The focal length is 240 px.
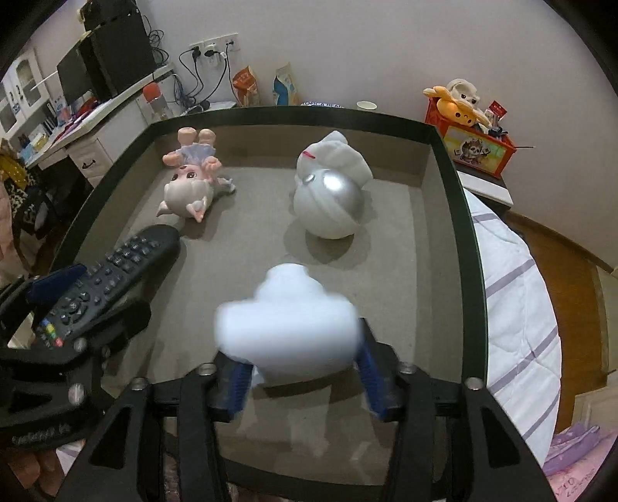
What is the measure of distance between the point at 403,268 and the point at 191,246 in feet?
0.509

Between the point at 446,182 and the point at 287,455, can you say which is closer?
the point at 287,455

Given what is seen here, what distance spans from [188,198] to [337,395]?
0.531 ft

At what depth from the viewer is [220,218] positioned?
0.588 feet

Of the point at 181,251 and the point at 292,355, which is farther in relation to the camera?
the point at 181,251

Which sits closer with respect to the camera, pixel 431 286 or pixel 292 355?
pixel 292 355

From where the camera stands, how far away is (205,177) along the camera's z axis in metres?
0.162

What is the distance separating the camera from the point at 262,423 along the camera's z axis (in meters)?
0.110

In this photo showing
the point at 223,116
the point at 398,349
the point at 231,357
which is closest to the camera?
the point at 231,357

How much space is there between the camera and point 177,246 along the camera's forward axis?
16.2 centimetres

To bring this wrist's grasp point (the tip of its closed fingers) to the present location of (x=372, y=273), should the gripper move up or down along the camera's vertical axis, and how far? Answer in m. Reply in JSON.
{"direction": "up", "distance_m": 0.031}

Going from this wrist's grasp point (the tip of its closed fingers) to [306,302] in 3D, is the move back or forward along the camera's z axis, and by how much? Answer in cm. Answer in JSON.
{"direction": "back", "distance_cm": 3.4}

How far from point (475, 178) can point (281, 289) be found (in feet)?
2.847

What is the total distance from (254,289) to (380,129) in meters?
0.157

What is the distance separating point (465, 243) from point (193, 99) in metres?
1.275

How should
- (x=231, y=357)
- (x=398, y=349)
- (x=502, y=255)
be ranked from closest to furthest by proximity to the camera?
(x=231, y=357)
(x=398, y=349)
(x=502, y=255)

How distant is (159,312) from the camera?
0.144 m

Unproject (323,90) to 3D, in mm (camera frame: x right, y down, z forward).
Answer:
(78, -717, 787)

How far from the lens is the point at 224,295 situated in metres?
0.148

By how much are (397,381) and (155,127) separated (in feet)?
0.955

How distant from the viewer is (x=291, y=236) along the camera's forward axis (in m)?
0.167

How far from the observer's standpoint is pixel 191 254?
165mm

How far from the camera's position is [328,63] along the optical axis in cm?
67.5

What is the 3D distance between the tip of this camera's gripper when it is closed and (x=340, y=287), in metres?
0.035

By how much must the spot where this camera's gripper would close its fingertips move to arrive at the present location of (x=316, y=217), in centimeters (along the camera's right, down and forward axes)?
(0.6, -6.4, 0.9)

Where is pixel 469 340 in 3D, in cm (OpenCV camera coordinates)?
(7.4, 3.4, 8.4)

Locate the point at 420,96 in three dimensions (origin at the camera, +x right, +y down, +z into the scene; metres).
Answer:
(0.463, -0.673, 0.691)
